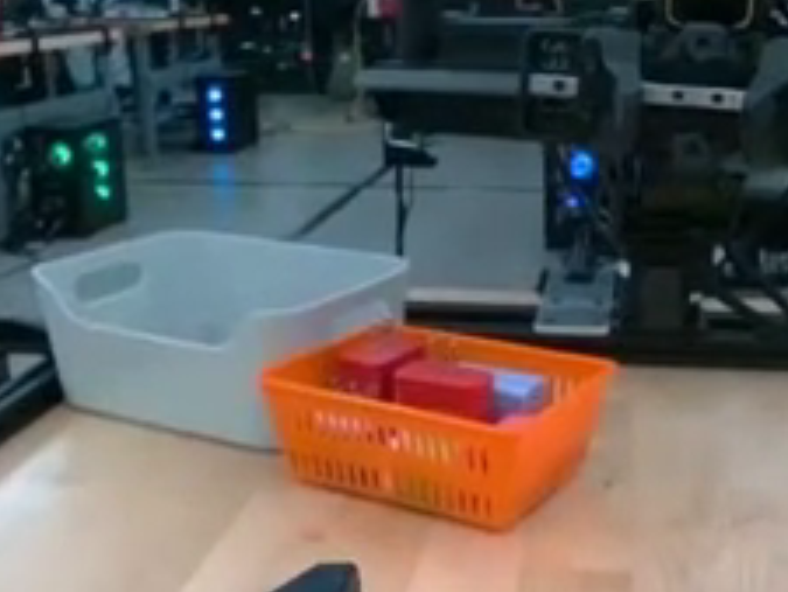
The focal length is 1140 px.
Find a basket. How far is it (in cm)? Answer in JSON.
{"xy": [464, 471], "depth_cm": 51.9}
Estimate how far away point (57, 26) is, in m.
4.504
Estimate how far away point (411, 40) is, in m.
1.235
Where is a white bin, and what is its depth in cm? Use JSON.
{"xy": [183, 306], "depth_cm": 77.2}
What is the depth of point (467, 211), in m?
4.204
